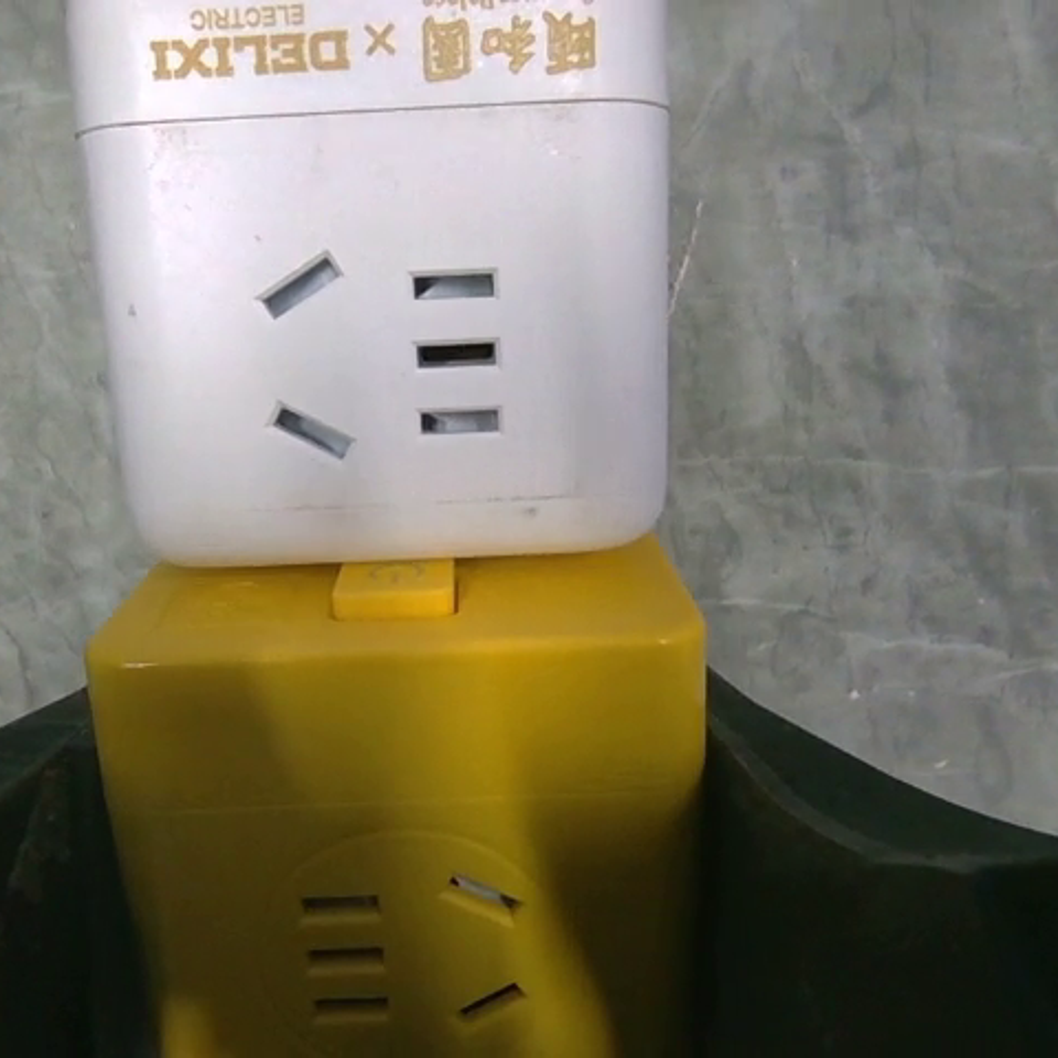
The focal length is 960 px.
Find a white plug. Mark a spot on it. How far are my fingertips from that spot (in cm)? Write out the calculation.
Where the fingertips would meet: at (427, 645), depth ≈ 14.9 cm
White plug: at (380, 166), depth ≈ 8.7 cm
Ahead = object depth − fingertip depth = 8.7 − 14.9 = -6.2 cm
Right of the fingertips ≈ -0.2 cm
Down from the fingertips ≈ -5.1 cm
Total distance = √(ahead² + right² + down²) = √((-6.2)² + (-0.2)² + (-5.1)²) = 8.0 cm
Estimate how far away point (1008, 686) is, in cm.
15.6
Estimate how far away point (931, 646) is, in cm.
15.5
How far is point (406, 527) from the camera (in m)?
0.095
